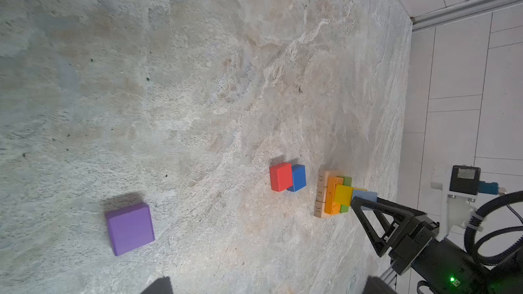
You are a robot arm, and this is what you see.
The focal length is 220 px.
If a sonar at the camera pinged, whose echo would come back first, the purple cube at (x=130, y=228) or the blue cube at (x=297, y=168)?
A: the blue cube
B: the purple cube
B

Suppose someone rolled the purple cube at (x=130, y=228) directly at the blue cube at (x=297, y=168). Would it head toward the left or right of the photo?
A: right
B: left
A

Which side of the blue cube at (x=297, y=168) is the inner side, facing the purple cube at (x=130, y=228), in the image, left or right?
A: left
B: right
A

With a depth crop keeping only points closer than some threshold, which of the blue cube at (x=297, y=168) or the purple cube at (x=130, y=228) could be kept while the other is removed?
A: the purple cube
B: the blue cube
A

